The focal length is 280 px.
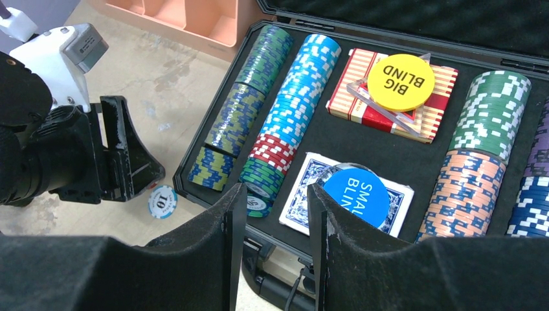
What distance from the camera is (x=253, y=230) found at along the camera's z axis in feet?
0.805

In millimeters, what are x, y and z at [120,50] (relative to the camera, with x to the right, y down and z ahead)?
(-249, -171, 436)

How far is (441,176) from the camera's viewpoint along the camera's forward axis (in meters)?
0.212

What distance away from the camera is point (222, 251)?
0.083 m

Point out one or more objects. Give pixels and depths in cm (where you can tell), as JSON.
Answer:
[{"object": "yellow BIG BLIND disc", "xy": [397, 81], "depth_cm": 22.1}, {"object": "blue deck", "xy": [303, 191]}, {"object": "red deck", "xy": [341, 96], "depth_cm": 24.8}, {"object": "blue SMALL BLIND disc", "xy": [356, 194], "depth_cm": 20.9}]

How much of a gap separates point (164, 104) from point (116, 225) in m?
0.168

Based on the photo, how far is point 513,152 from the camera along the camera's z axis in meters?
0.207

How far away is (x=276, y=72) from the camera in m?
0.282

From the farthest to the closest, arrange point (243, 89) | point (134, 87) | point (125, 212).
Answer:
point (134, 87) > point (125, 212) > point (243, 89)

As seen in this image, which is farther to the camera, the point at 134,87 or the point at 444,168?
the point at 134,87

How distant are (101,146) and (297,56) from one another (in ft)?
0.646

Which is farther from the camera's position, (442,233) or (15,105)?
(442,233)

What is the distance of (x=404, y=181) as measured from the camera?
0.730 ft

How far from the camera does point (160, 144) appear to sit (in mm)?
365

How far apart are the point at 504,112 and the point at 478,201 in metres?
0.069

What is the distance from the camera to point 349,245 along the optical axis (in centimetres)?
6.7

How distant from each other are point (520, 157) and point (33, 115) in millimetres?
319

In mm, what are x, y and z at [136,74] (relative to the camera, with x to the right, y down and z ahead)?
(-212, -126, 413)
